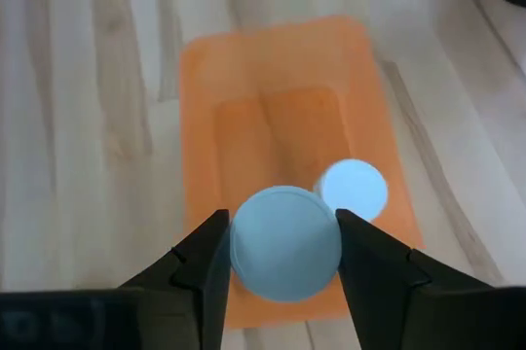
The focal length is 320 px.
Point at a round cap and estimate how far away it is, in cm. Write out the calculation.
Pixel: (285, 236)
Endpoints: (285, 186), (285, 301)
Size in the image = 301 - 186 = 115 px
True size ≈ 3.5 cm
Distance = focal length * true size / size in the image = 320 * 3.5 / 115 = 9.7 cm
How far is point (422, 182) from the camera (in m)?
0.241
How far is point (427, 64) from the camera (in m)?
0.269
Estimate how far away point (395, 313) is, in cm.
6.7
